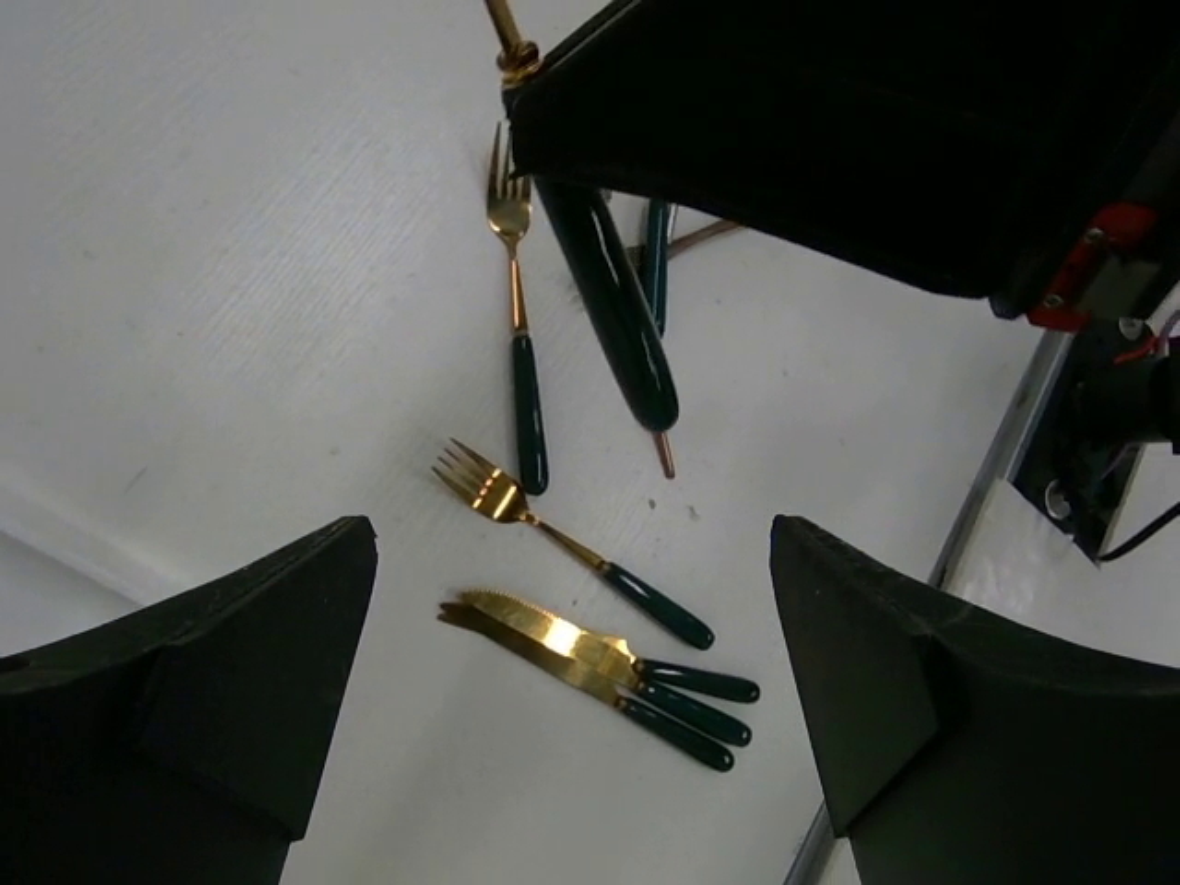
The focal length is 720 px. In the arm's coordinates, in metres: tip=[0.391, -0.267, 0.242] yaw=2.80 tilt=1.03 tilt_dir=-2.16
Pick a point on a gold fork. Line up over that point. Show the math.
Gold fork: at (469, 474)
Going straight down, the gripper lands at: (410, 524)
Gap right in the image ≈ 0.029 m
Gap up in the image ≈ 0.025 m
Image right, in the arm's axes = (cos(yaw), sin(yaw)) = (cos(2.80), sin(2.80)) = (-0.942, 0.335)
Image up, in the arm's axes = (-sin(yaw), cos(yaw)) = (-0.335, -0.942)
Move = gap right · image right + gap up · image up = 0.029 · (-0.942, 0.335) + 0.025 · (-0.335, -0.942) = (-0.036, -0.014) m
Target = tip + move = (0.391, -0.267) + (-0.036, -0.014) = (0.355, -0.281) m
Length of the move = √((-0.036)² + (-0.014)²) = 0.039 m
Lined up already (within 0.02 m)? 0.039 ≥ 0.02, so no
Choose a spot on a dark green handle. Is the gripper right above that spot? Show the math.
Dark green handle: at (657, 607)
Going straight down, the gripper lands at: (410, 524)
Gap right in the image ≈ 0.136 m
Gap up in the image ≈ -0.047 m
Image right, in the arm's axes = (cos(yaw), sin(yaw)) = (cos(2.80), sin(2.80)) = (-0.942, 0.335)
Image up, in the arm's axes = (-sin(yaw), cos(yaw)) = (-0.335, -0.942)
Move = gap right · image right + gap up · image up = 0.136 · (-0.942, 0.335) + (-0.047) · (-0.335, -0.942) = (-0.112, 0.090) m
Target = tip + move = (0.391, -0.267) + (-0.112, 0.090) = (0.279, -0.177) m
Length of the move = √((-0.112)² + 0.090²) = 0.144 m
Lined up (within 0.02 m)? 0.144 ≥ 0.02, so no
